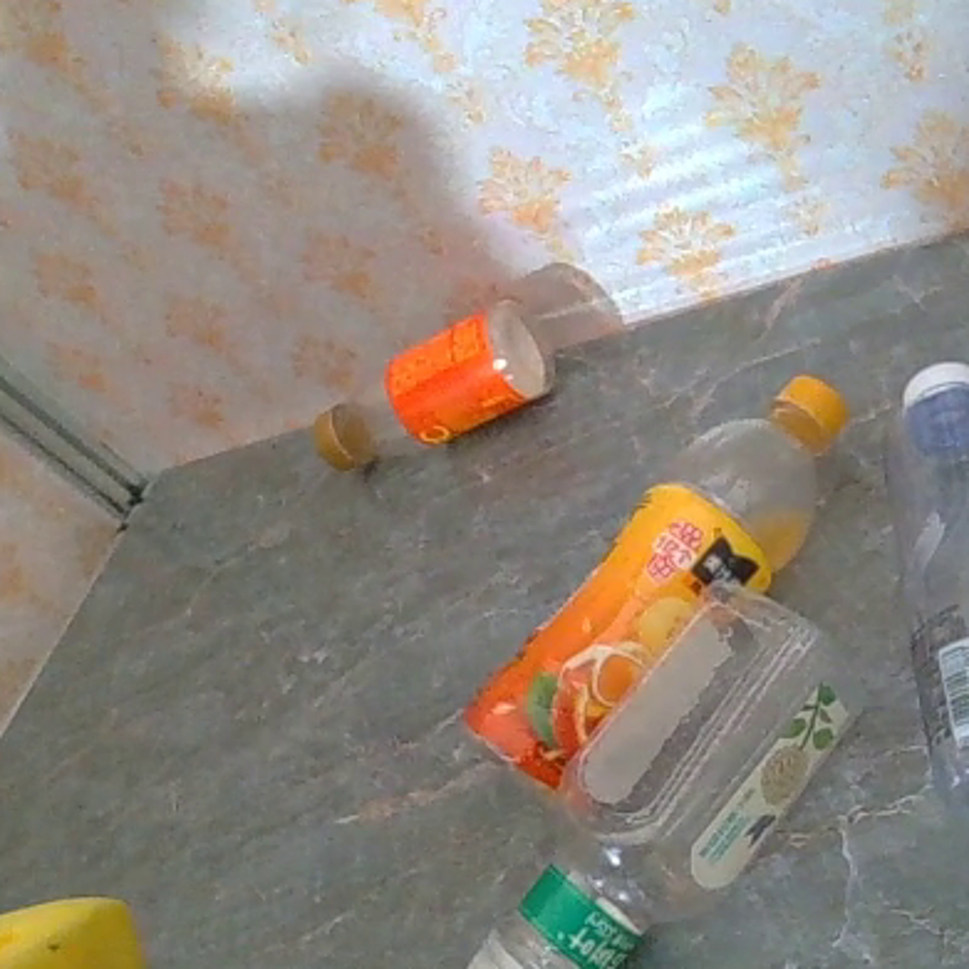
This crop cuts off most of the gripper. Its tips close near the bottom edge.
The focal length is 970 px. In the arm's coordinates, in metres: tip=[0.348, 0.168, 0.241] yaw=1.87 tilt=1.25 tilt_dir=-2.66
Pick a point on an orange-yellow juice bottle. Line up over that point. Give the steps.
Orange-yellow juice bottle: pixel (638, 613)
Where the gripper would land: below the image
Gap right in the image ~ -0.082 m
Gap up in the image ~ 0.201 m
Image right, in the arm's axes = (cos(yaw), sin(yaw)) = (cos(1.87), sin(1.87)) = (-0.295, 0.956)
Image up, in the arm's axes = (-sin(yaw), cos(yaw)) = (-0.956, -0.295)
Move = gap right * image right + gap up * image up = -0.082 * (-0.295, 0.956) + 0.201 * (-0.956, -0.295) = (-0.168, -0.138) m
Target = tip + move = (0.348, 0.168) + (-0.168, -0.138) = (0.180, 0.030) m
Length of the move = sqrt((-0.168)**2 + (-0.138)**2) = 0.217 m
Lined up to begin with (within 0.02 m)? 0.217 >= 0.02, so no
